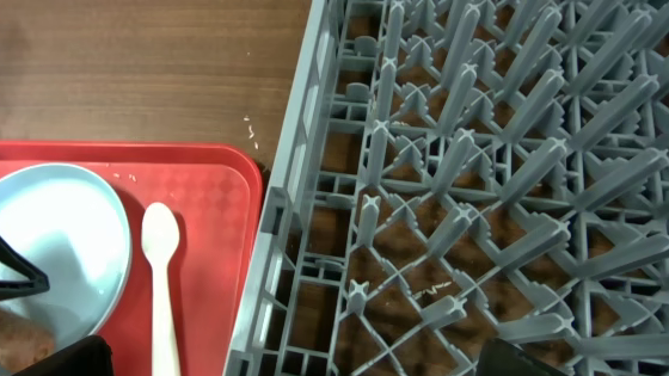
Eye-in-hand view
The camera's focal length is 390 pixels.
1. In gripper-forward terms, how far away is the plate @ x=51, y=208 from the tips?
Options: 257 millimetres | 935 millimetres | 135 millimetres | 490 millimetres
257 millimetres
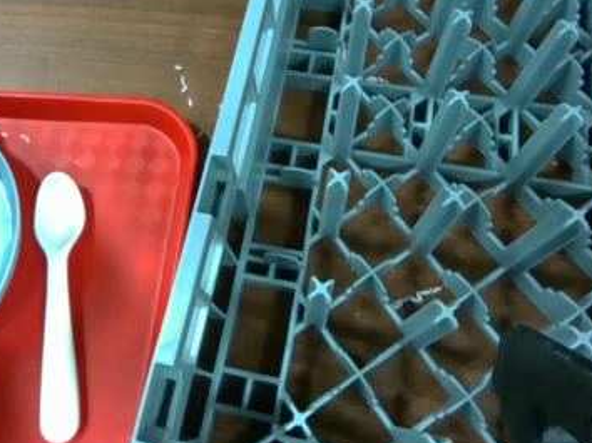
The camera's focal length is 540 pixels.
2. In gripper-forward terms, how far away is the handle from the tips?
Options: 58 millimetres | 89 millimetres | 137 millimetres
137 millimetres
